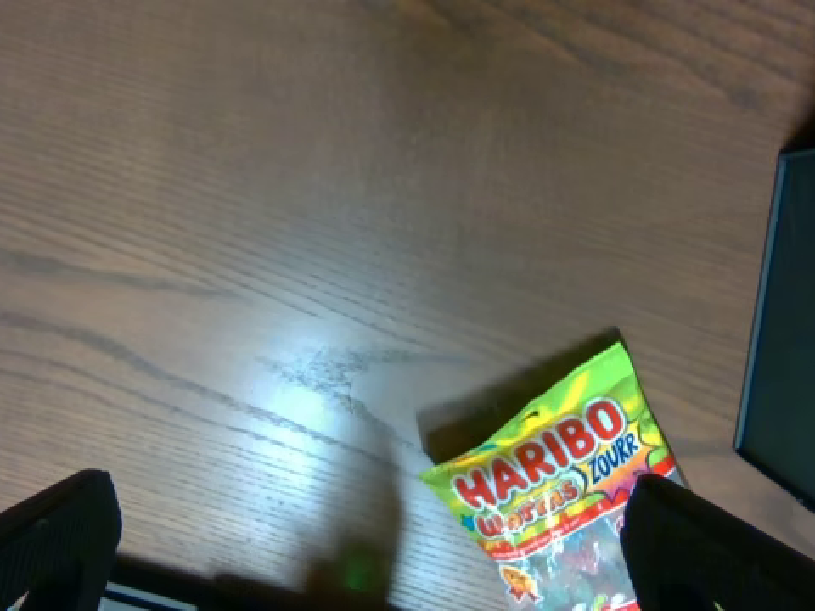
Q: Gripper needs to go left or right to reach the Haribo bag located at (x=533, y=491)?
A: Right, that's it.
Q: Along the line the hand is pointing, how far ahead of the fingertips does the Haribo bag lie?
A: Close to 17.3 cm.
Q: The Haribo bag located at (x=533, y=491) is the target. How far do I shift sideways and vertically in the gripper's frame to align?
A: The gripper should go 10.0 cm to the right and 16.9 cm down.
